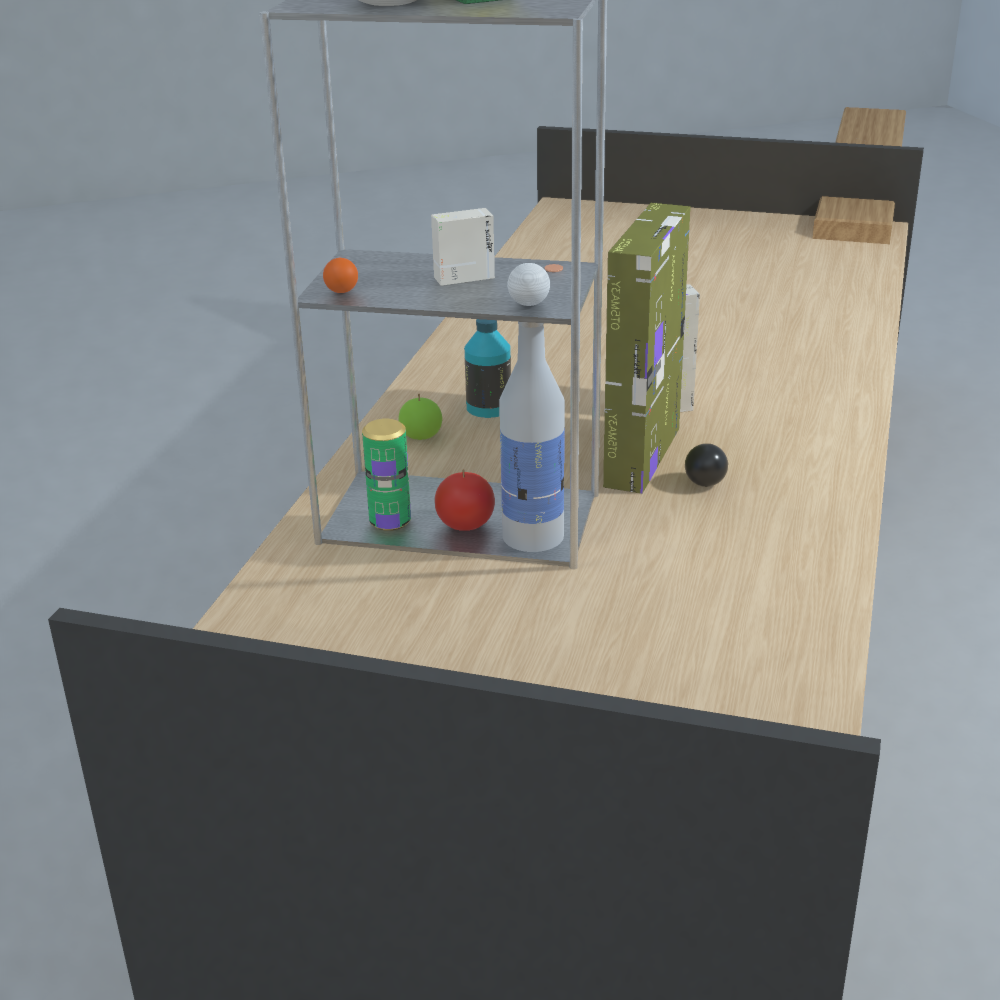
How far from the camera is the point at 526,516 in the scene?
1648mm

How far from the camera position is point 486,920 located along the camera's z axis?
1.33 meters

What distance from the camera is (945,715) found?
2.36 m

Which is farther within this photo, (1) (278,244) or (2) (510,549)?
(1) (278,244)

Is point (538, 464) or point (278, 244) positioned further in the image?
point (278, 244)

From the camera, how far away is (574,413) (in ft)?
5.07

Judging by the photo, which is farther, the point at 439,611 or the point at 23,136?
the point at 23,136

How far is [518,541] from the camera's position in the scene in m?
1.67

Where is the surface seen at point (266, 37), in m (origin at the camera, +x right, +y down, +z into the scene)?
(-0.237, -0.470, 1.401)

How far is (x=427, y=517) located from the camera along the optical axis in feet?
5.73

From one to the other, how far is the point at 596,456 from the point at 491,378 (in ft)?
0.89

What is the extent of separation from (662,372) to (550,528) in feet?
0.93

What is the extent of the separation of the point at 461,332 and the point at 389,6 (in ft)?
2.93

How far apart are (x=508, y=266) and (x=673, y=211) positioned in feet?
0.89

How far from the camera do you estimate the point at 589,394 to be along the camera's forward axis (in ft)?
6.76

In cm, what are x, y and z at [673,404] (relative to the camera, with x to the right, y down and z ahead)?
(23.8, -13.1, 189.1)

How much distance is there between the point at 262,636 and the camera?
5.065ft

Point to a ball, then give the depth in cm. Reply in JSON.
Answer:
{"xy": [528, 284], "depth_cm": 149.6}
